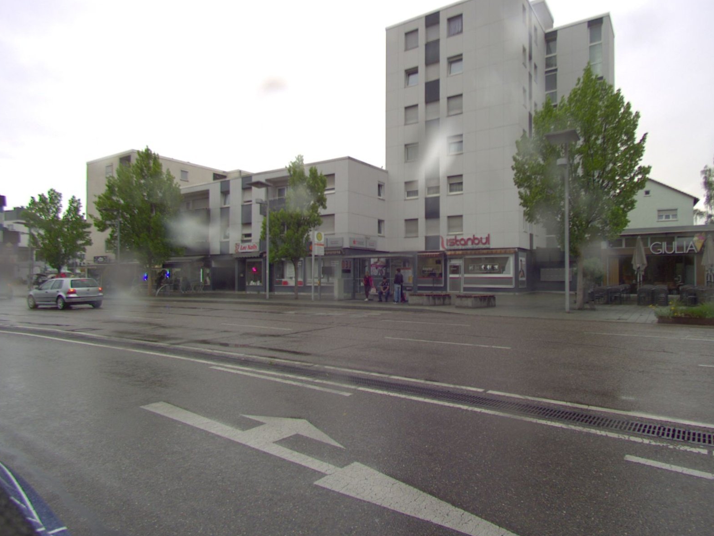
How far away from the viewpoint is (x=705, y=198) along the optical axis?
54.9 metres

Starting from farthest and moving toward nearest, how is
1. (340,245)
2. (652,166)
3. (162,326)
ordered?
(340,245) → (652,166) → (162,326)

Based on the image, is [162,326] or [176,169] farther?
[176,169]

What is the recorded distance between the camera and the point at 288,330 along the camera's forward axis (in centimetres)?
1214

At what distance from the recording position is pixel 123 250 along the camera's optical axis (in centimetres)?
3534

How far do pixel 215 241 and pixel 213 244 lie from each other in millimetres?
411

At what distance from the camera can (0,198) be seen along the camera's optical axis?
7893cm

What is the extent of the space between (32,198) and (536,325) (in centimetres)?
4710

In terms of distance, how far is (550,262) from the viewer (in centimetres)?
3159

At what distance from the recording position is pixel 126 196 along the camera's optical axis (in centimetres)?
3379

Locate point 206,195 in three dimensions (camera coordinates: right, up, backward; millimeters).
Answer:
(-13341, 6300, -40953)

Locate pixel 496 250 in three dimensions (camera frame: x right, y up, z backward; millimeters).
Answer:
(9203, 1114, -29230)

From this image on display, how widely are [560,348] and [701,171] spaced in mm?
62683

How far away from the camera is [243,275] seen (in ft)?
123

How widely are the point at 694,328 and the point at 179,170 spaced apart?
5358cm

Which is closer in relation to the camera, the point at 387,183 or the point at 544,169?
the point at 544,169

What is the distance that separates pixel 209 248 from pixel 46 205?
17.2 meters

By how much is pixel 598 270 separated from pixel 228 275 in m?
29.4

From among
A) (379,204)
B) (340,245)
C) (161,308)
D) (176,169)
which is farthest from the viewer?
(176,169)

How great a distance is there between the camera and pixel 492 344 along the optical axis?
9243mm

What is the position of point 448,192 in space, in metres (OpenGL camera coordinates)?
(6.47, 5.16, -31.66)

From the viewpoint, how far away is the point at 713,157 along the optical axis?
177ft

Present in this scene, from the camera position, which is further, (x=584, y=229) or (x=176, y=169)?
(x=176, y=169)
